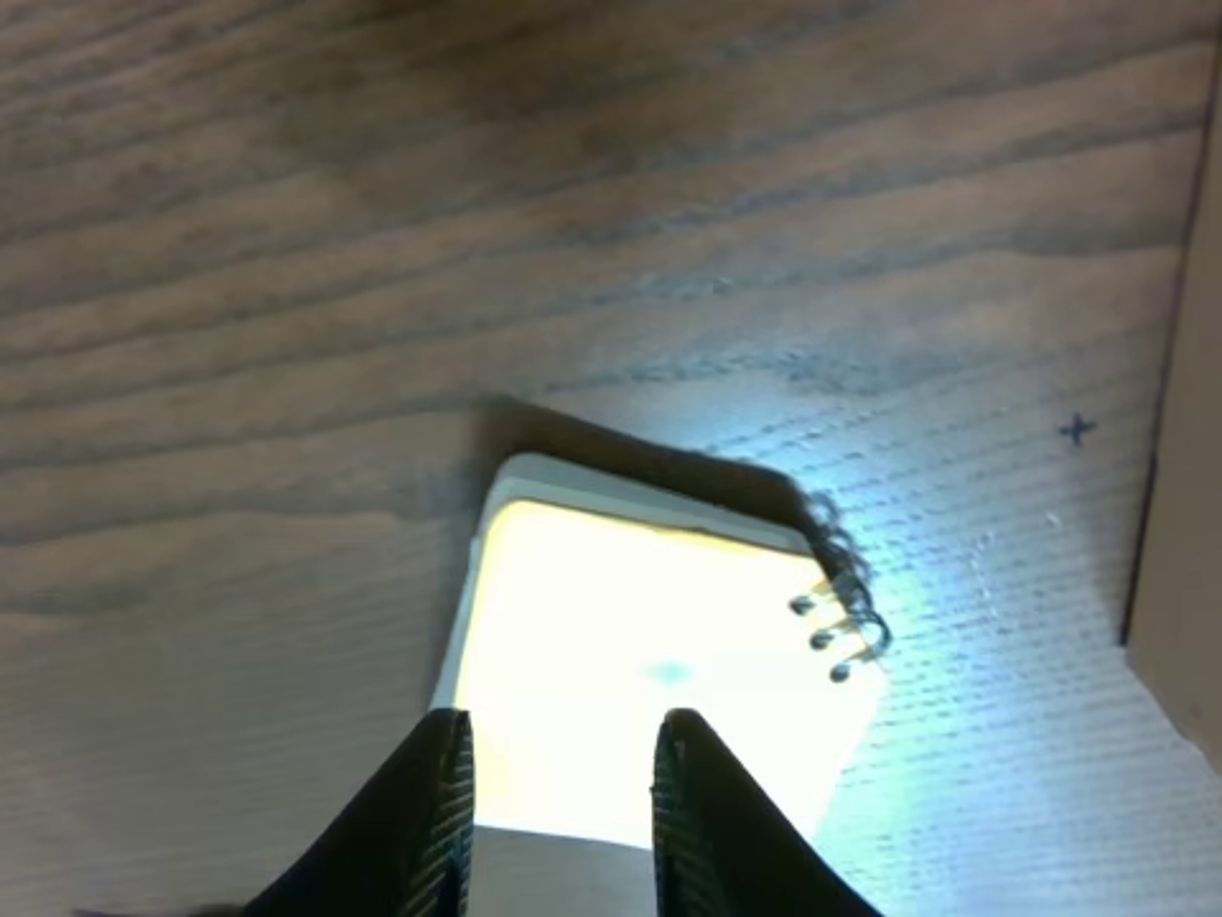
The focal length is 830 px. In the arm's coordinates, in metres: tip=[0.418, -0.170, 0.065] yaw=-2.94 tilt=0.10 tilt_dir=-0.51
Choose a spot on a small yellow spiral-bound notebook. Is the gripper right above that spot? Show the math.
Small yellow spiral-bound notebook: at (647, 607)
Where the gripper would land: (575, 531)
Offset right in the picture ≈ 0.014 m
Offset up in the picture ≈ -0.015 m
Picture right, in the arm's axes = (cos(yaw), sin(yaw)) = (cos(-2.94), sin(-2.94)) = (-0.980, -0.200)
Picture up, in the arm's axes = (-sin(yaw), cos(yaw)) = (0.200, -0.980)
Move = offset right · picture right + offset up · picture up = 0.014 · (-0.980, -0.200) + (-0.015) · (0.200, -0.980) = (-0.017, 0.012) m
Goal = tip + move = (0.418, -0.170) + (-0.017, 0.012) = (0.401, -0.158) m
Distance to move = √((-0.017)² + 0.012²) = 0.021 m
Lined up (within 0.02 m)? 0.021 ≥ 0.02, so no
